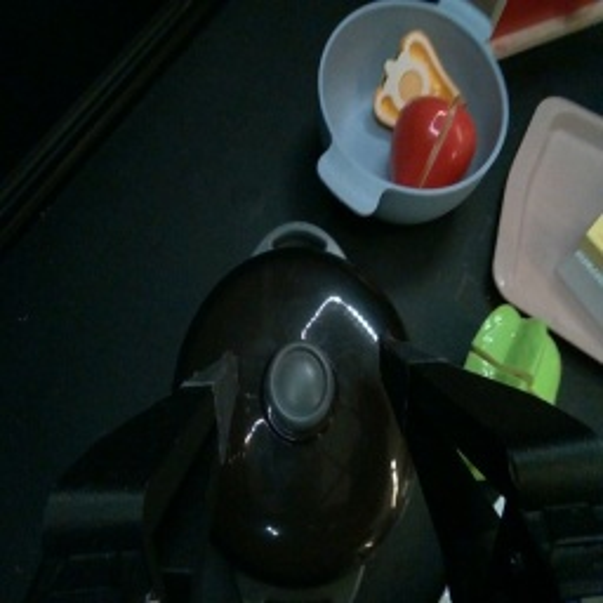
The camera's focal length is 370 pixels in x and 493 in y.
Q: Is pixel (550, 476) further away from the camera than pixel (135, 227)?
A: no
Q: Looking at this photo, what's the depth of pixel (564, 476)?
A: 7.1 cm
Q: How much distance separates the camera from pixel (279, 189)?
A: 31.2 cm
